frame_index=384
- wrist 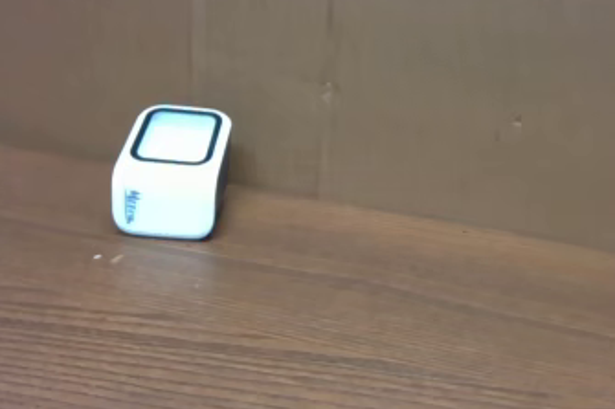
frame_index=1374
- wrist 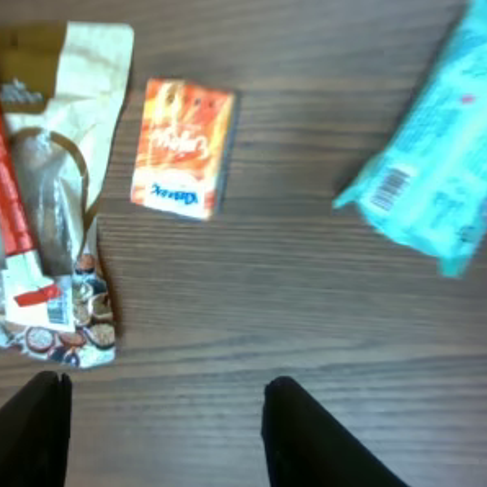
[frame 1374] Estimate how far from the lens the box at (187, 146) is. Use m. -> About 0.308 m.
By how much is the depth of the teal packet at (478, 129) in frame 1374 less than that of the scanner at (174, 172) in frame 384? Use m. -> 0.252 m.
